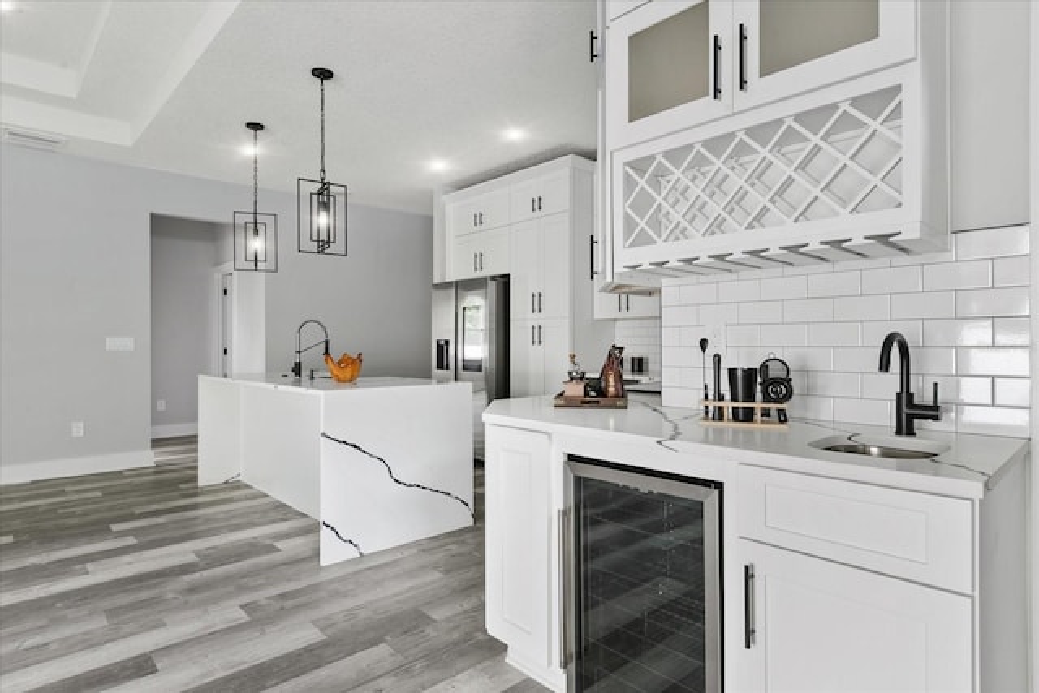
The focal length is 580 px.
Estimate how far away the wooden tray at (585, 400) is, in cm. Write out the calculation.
Edges: (553, 401), (628, 402)
Physical size ≈ 27.4 cm
Size in the image = √((628 - 553)² + (402 - 401)²) = 75 px
Depth = focal length × physical size / size in the image = 580 × 27.4 / 75 = 211.9 cm
